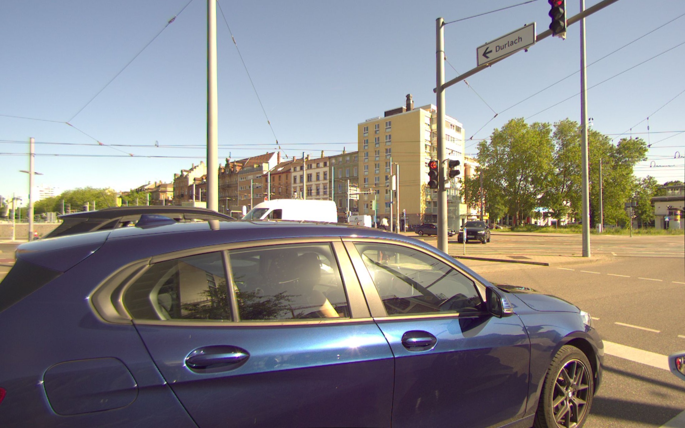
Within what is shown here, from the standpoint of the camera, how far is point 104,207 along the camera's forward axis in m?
4.11

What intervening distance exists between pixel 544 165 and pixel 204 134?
2514 inches

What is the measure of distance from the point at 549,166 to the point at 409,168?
24181mm

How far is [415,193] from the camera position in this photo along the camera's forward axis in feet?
224

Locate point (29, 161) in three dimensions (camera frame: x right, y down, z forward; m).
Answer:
(-22.56, -3.77, 25.08)

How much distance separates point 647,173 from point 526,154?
2724cm

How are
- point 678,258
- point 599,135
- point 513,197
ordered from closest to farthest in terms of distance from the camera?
point 678,258
point 513,197
point 599,135

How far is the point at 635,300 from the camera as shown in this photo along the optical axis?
260 inches

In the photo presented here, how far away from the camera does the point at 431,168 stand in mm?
10197

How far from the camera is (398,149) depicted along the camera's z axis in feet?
232

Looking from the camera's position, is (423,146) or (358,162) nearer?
(423,146)

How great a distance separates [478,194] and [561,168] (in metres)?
15.6

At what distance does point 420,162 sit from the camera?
225ft

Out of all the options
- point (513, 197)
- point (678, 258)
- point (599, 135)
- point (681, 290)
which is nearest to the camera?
point (681, 290)

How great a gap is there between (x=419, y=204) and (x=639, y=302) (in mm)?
62167

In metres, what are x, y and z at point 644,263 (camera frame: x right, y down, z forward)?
(10.37, 1.54, 12.15)

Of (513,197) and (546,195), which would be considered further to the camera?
(513,197)

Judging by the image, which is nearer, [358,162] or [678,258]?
[678,258]

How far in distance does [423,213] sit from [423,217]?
665mm

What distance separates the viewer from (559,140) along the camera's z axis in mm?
66474

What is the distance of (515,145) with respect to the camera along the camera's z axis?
57431mm

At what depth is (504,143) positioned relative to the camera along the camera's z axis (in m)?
64.8

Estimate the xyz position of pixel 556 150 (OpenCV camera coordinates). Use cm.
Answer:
(3666, -1100, 6097)
